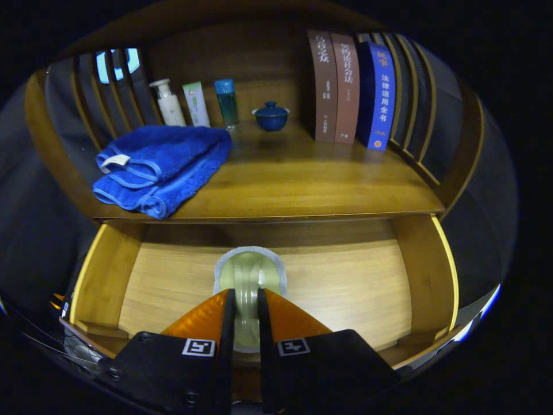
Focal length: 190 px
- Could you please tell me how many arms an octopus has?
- An octopus has eight arms.
- distance camera the desk at (300, 178)
Use mm.
- Approx. 238mm.
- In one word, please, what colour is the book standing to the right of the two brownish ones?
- Blue
- Tell me the distance from the viewpoint to the surface at (204, 300). Use mm.
- Approx. 233mm.
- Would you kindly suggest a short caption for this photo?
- Gripper reaching into an open wooden drawer
- Distance of the wooden drawer at (339, 280) from the lens (mm)?
- Approx. 255mm.
- Let me know the depth of the surface at (300, 266). Use mm.
- Approx. 274mm.
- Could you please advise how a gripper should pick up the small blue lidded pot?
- Gently, keeping it upright
